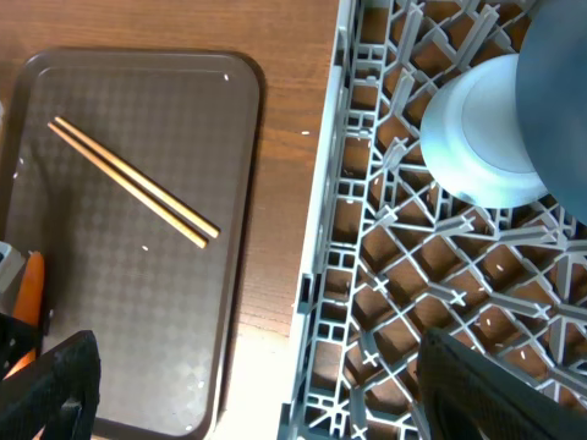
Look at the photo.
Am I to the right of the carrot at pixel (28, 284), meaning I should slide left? Yes.
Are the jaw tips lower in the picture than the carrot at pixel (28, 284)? Yes.
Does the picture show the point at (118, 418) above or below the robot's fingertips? Below.
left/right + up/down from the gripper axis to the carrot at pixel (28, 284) 252mm left, 169mm down.
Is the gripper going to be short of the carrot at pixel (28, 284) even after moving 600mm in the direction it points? No.
